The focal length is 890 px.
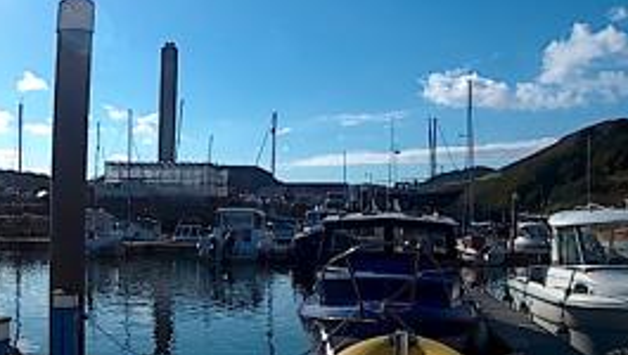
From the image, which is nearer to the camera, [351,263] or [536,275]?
[351,263]

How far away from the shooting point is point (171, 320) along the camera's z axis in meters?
23.8

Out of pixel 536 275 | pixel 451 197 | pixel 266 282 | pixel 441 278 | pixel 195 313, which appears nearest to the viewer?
pixel 441 278

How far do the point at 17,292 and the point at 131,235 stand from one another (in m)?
22.3

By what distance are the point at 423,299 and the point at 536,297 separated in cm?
510

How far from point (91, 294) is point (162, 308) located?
495 centimetres

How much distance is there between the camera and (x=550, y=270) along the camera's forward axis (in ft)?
54.6

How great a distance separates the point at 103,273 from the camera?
37.4m

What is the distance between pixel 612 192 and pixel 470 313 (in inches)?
2845

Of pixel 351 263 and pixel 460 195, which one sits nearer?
pixel 351 263

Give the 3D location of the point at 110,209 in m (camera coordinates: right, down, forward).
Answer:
(-17.04, 2.67, 73.13)

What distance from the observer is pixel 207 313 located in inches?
1007

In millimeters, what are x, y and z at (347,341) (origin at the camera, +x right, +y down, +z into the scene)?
(394, 2021, 10955)

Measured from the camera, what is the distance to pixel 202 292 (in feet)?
102

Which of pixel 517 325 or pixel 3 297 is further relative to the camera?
pixel 3 297

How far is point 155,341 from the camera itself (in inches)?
801

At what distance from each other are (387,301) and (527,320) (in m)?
6.73

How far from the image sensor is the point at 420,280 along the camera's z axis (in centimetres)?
1251

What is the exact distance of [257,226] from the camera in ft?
150

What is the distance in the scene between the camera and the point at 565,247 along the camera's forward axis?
16487mm

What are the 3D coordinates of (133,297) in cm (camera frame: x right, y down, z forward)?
(-604, 400, 2931)

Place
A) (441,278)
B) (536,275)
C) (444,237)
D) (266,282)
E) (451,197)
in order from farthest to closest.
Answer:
(451,197)
(266,282)
(536,275)
(444,237)
(441,278)

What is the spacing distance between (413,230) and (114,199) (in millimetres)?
63477
